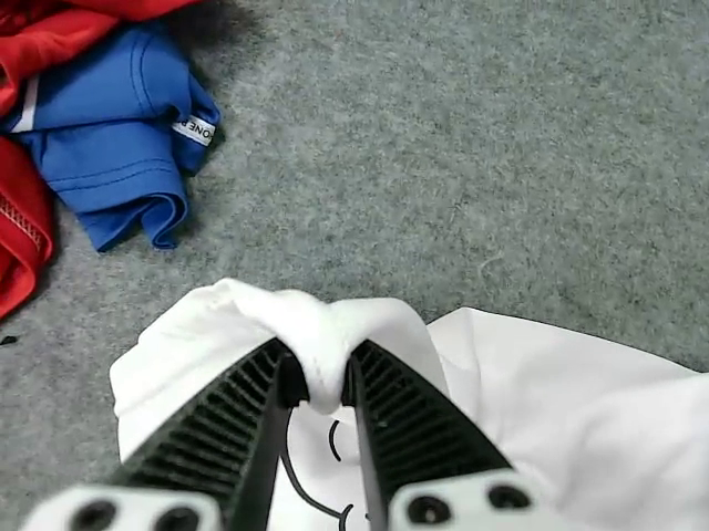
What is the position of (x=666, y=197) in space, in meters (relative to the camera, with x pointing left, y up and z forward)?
(-0.167, 0.031, 0.258)

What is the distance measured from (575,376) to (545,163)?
0.111 meters

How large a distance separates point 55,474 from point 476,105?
275 mm

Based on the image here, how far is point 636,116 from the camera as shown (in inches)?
10.71

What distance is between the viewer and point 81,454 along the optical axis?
0.228 m

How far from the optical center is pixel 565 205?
258mm

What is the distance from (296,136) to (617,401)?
0.653ft

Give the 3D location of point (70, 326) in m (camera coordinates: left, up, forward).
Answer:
(0.131, -0.033, 0.247)

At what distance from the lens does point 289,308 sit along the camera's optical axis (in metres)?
0.133

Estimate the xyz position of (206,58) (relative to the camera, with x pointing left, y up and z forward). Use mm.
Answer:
(77, 116, 293)

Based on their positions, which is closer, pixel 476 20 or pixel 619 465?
pixel 619 465

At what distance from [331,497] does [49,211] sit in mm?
195

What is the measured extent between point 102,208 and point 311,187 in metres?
0.104

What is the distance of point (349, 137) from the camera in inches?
10.79

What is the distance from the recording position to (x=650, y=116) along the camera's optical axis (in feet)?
0.892

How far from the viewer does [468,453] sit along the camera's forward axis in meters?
0.086

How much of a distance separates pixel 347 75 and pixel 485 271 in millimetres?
134

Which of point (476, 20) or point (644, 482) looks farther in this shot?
point (476, 20)

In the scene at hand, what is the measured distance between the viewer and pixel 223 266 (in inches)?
10.04

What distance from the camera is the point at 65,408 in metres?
0.234

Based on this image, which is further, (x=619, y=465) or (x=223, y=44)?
(x=223, y=44)
